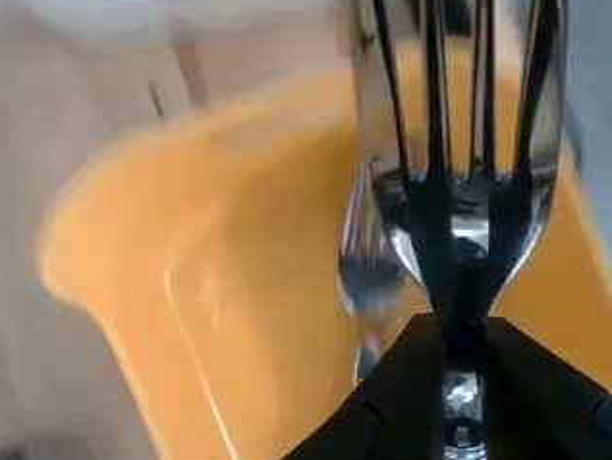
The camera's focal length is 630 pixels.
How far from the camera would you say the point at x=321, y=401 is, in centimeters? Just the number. 24.0
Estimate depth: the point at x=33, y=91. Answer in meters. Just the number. 0.247
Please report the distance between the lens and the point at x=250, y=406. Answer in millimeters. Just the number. 239
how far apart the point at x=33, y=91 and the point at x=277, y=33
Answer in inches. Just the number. 3.6
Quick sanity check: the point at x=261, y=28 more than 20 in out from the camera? No.
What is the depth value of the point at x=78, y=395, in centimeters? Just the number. 23.9
